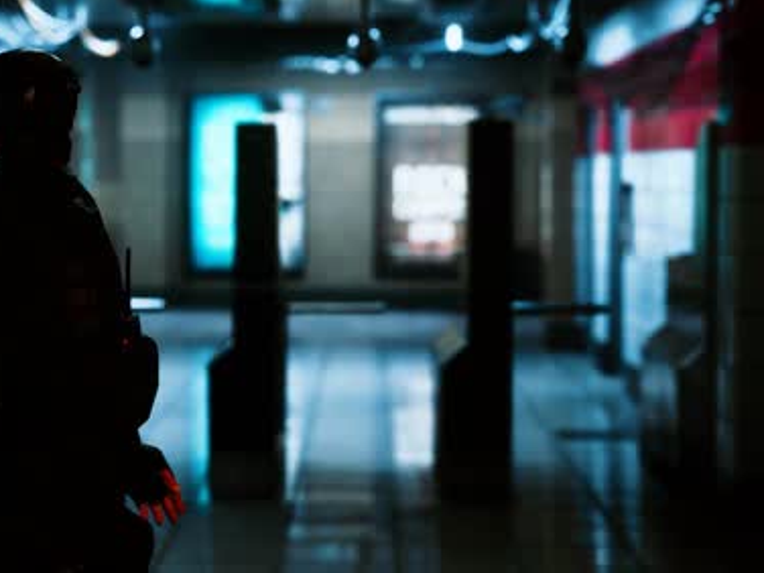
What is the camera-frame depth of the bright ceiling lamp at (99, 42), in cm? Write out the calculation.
Opposite edges: (79, 34), (120, 50)
Real span across the view ≈ 24.9 cm
Span in pixels = √((120 - 79)² + (50 - 34)²) = 44 px
Focal length ≈ 1360 px
Depth = focal length · real span / span in pixels = 1360 · 24.9 / 44 = 769.6 cm
